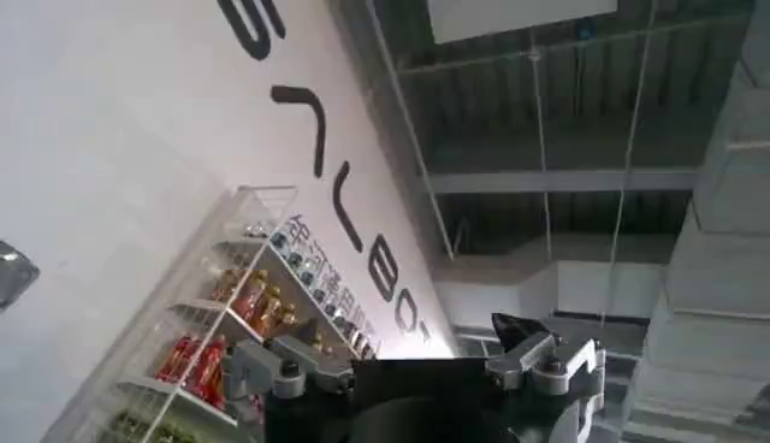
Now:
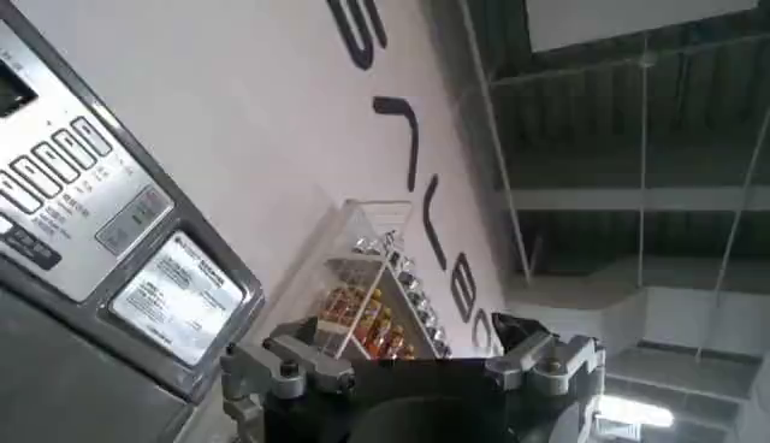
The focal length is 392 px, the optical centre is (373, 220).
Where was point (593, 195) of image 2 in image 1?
[505, 178]
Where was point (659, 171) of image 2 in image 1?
[561, 155]
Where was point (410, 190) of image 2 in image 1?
[317, 176]
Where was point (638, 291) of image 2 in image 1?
[548, 266]
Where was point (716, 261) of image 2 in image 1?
[611, 236]
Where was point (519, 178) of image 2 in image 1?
[439, 164]
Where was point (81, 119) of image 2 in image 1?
out of view
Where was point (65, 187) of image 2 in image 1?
out of view
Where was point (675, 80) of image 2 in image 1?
[571, 70]
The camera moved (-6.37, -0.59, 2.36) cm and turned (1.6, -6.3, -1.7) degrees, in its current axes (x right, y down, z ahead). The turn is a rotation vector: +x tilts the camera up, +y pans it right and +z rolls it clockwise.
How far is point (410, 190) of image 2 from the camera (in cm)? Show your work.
Match in image 1: (317, 176)
Lens distortion: small
Corrected for the turn = (317, 176) rotated by (-1.6, 6.3, 1.7) degrees = (362, 186)
Shift in x = 362 - 410 = -48 px
Pixels from centre = 362 - 373 = -11 px
Depth = (focal length * move right - pixels from centre * move ahead) / shift = (392 * (-6.37) - (-11) * 2.36) / (-48) = (-2497.04 - (-25.96)) / (-48) = -2471.08 / (-48) = 51.5 cm
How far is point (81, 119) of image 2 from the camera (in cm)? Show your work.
Match in image 1: out of view, so can't triangulate
Depth: about 10.0 cm
